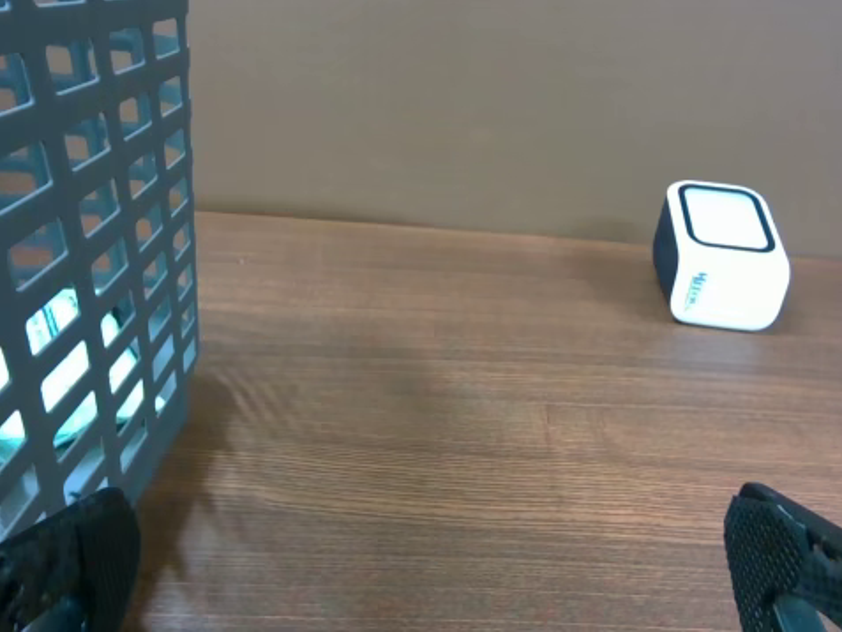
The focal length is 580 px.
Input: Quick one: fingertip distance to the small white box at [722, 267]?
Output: About 43.8 centimeters.
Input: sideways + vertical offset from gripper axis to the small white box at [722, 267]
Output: Right by 23.1 centimeters, down by 9.6 centimeters.
